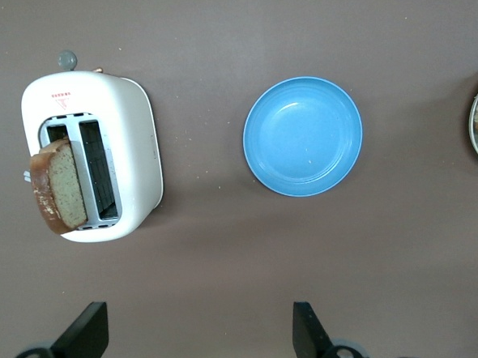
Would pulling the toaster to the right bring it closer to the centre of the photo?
yes
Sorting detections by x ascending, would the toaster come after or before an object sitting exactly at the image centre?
before
